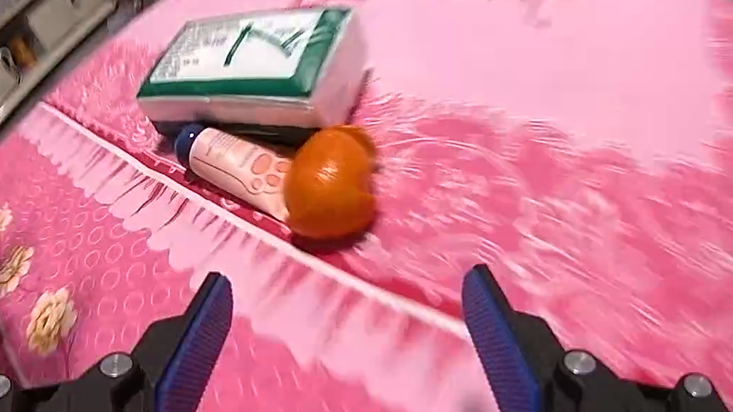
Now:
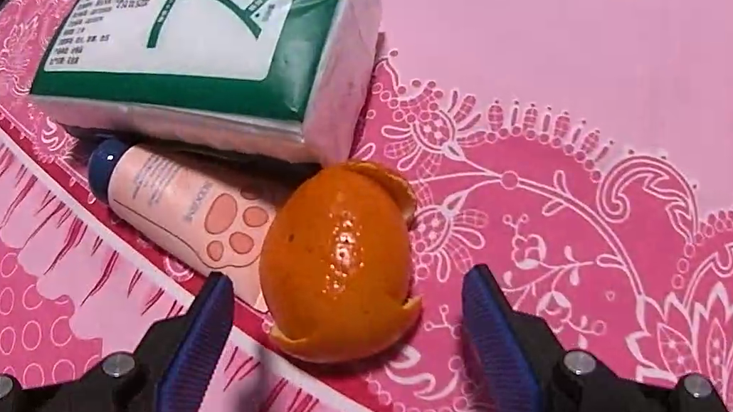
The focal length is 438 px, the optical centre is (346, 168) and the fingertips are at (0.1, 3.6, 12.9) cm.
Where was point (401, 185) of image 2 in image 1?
[371, 143]
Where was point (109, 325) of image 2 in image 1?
[176, 241]
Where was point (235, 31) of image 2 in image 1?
[276, 55]
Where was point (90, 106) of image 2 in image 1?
[183, 101]
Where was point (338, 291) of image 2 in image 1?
[325, 195]
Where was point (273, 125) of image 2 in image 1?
[293, 100]
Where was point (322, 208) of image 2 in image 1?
[318, 150]
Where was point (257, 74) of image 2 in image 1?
[287, 75]
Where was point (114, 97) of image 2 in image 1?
[201, 93]
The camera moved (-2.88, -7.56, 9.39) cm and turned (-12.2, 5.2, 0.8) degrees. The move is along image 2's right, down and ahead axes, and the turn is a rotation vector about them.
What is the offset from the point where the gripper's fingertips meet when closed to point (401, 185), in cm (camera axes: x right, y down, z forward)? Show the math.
Same point in image 1: (371, 143)
Lens distortion: small
Corrected for the turn = (371, 143) rotated by (12.2, -5.2, -0.8) degrees = (330, 47)
Disparity in y = 47 - 185 = -138 px
Pixels from centre = 47 - 168 = -121 px
Depth = (focal length * move down - pixels from centre * move ahead) / disparity = (438 * (-7.56) - (-121) * 9.39) / (-138) = (-3311.28 - (-1136.19)) / (-138) = -2175.09 / (-138) = 15.8 cm
Right of the camera = (x - centre x) * depth / focal length = (401 - 346) * 15.8 / 438 = 2.0 cm
Down from the camera = (y - centre y) * depth / focal length = (185 - 168) * 15.8 / 438 = 0.6 cm
Offset = (right, down, depth) - fingertips = (2.0, 0.6, 15.8) - (0.1, 3.6, 12.9) = (1.9, -3.0, 2.9) cm
Would closing now pinch that exact spot? no
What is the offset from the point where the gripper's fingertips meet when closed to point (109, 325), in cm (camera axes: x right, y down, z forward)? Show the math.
Same point in image 1: (176, 241)
Lens distortion: too large to triangulate
Depth by eye: about 15.9 cm
Right of the camera: about -10.2 cm
Down from the camera: about 6.7 cm
Offset = (right, down, depth) - fingertips = (-10.2, 6.7, 15.9) - (0.1, 3.6, 12.9) = (-10.3, 3.1, 3.0) cm
Would closing now pinch that exact spot? no
